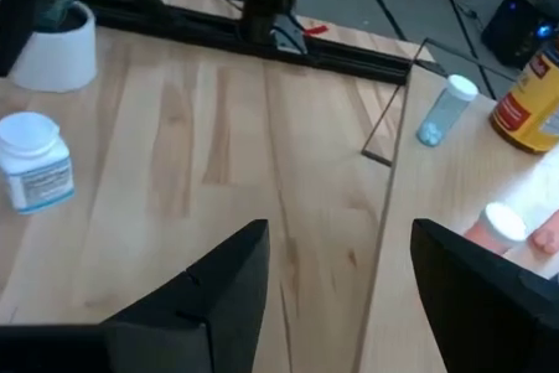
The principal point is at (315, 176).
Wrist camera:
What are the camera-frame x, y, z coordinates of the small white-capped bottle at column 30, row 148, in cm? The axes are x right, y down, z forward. (-22.4, -1.8, 31.9)
